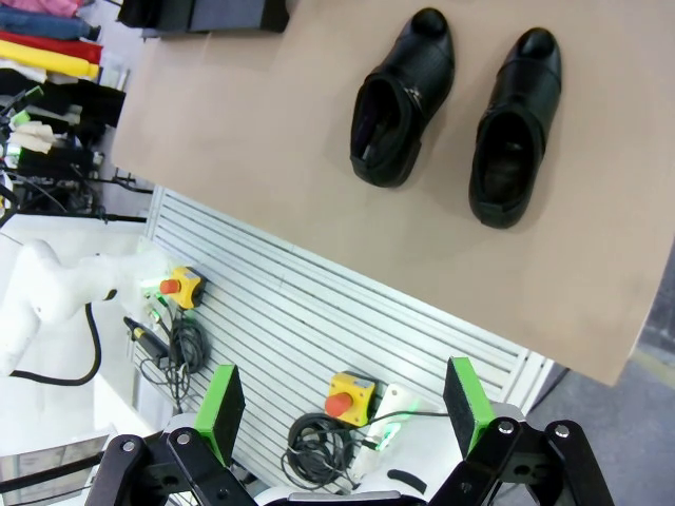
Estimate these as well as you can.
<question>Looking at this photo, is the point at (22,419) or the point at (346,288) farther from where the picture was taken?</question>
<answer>the point at (22,419)</answer>
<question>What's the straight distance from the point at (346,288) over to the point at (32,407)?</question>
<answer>160.9 cm</answer>
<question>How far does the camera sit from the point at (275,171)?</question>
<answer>62.0 cm</answer>
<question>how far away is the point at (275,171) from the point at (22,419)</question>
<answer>167.8 cm</answer>
